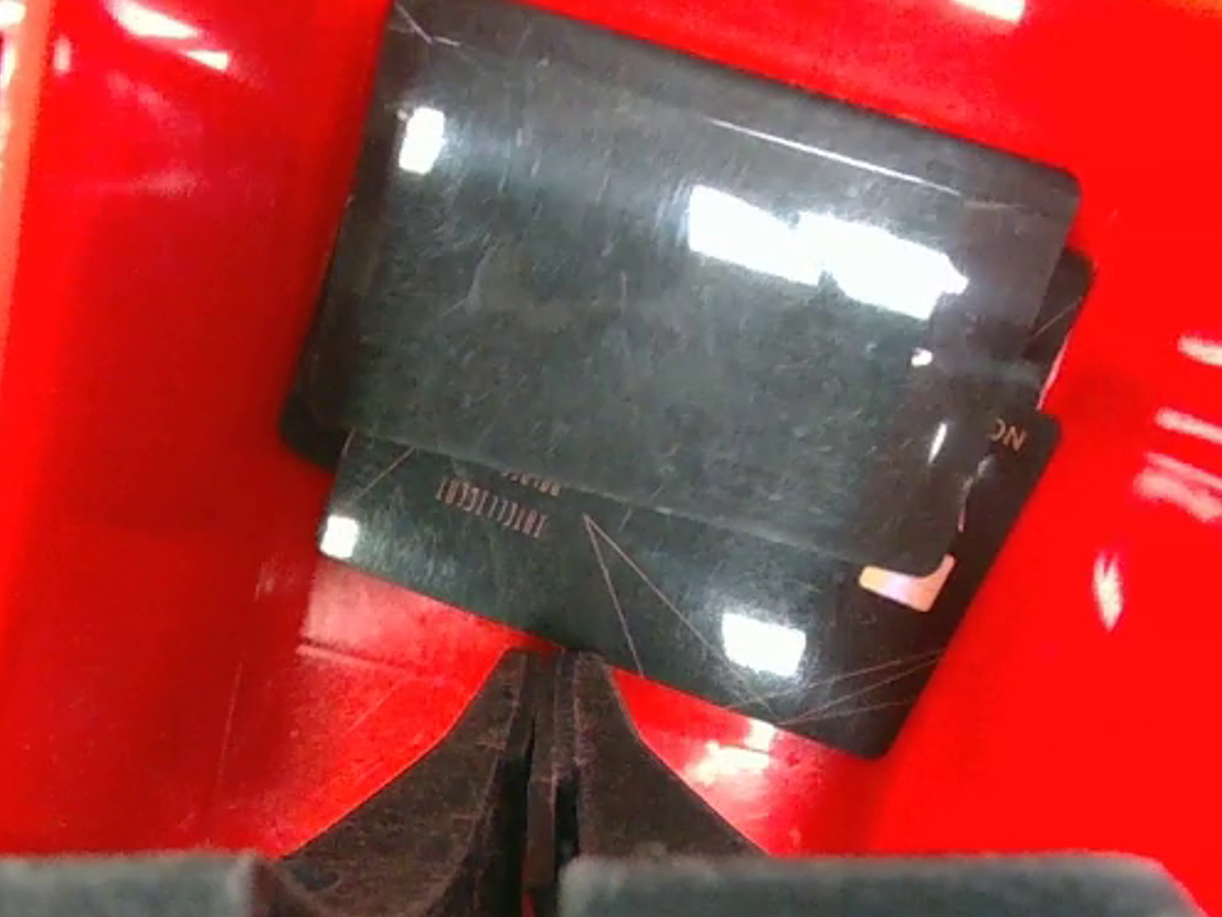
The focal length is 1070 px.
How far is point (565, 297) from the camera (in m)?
0.13
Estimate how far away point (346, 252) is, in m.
0.12
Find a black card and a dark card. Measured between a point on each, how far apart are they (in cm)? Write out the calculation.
Black card: at (797, 637), depth ≈ 14.1 cm
Dark card: at (688, 279), depth ≈ 12.5 cm
Gap in the image plane ≈ 4.6 cm
Depth gap = 14.1 − 12.5 = 1.6 cm
Distance = √(gap in the image plane² + depth gap²) = √(4.6² + 1.6²) = 4.9 cm
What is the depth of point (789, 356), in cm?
12.7
